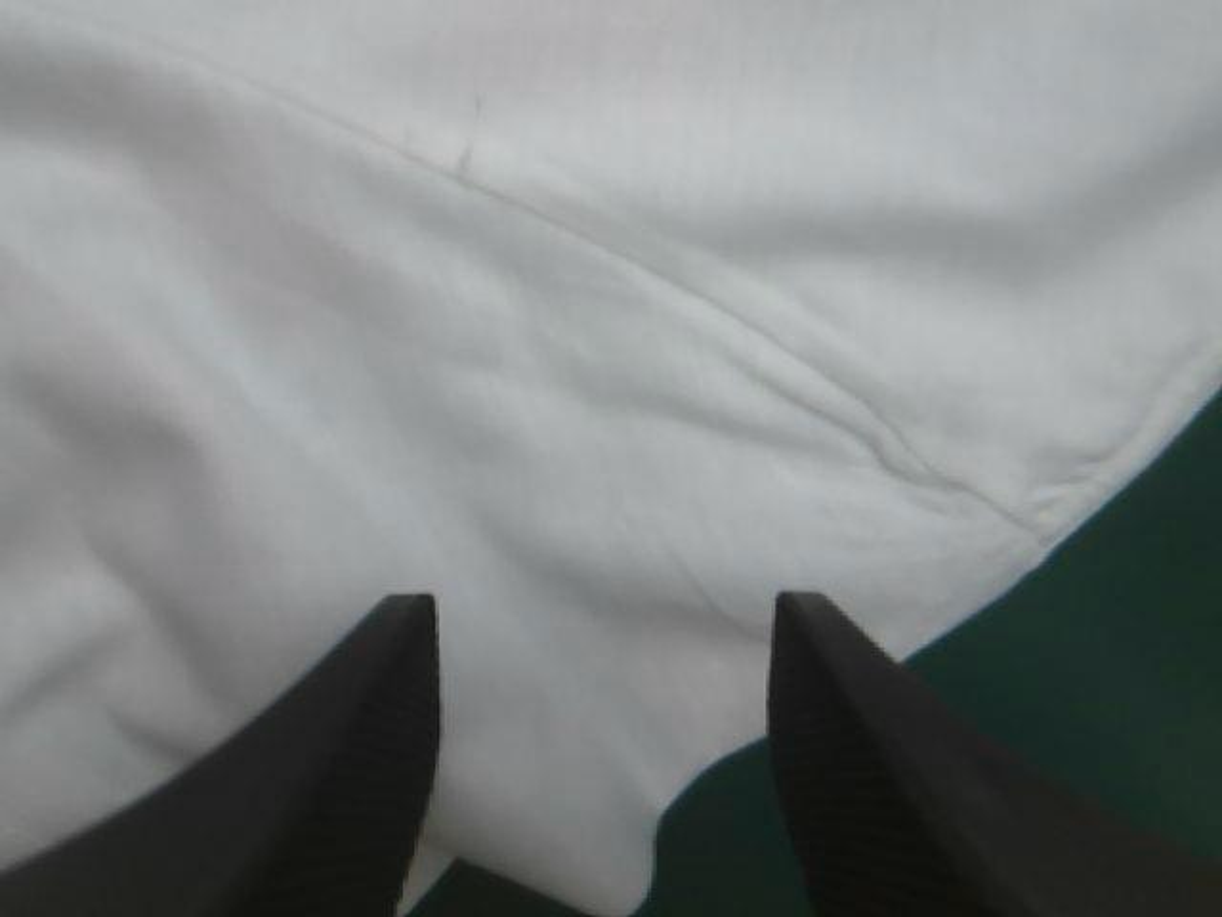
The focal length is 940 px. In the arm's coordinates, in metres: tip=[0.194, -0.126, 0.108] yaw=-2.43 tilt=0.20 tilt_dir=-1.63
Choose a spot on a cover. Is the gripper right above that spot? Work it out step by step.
Cover: pixel (936, 545)
Spot straight below the gripper: (582, 556)
Error right in the image ~ 0.060 m
Error up in the image ~ -0.002 m
Image right, in the arm's axes = (cos(yaw), sin(yaw)) = (cos(-2.43), sin(-2.43)) = (-0.757, -0.653)
Image up, in the arm's axes = (-sin(yaw), cos(yaw)) = (0.653, -0.757)
Move = error right * image right + error up * image up = 0.060 * (-0.757, -0.653) + (-0.002) * (0.653, -0.757) = (-0.047, -0.038) m
New position = tip + move = (0.194, -0.126) + (-0.047, -0.038) = (0.147, -0.164) m
Distance to move = sqrt((-0.047)**2 + (-0.038)**2) = 0.060 m
Lined up (within 0.02 m)? 0.060 >= 0.02, so no
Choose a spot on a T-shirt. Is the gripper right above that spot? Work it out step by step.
T-shirt: pixel (573, 287)
Spot straight below the gripper: (582, 556)
Error right in the image ~ 0.001 m
Error up in the image ~ 0.044 m
Image right, in the arm's axes = (cos(yaw), sin(yaw)) = (cos(-2.43), sin(-2.43)) = (-0.757, -0.653)
Image up, in the arm's axes = (-sin(yaw), cos(yaw)) = (0.653, -0.757)
Move = error right * image right + error up * image up = 0.001 * (-0.757, -0.653) + 0.044 * (0.653, -0.757) = (0.028, -0.034) m
New position = tip + move = (0.194, -0.126) + (0.028, -0.034) = (0.222, -0.160) m
Distance to move = sqrt(0.028**2 + (-0.034)**2) = 0.044 m
Lined up (within 0.02 m)? 0.044 >= 0.02, so no
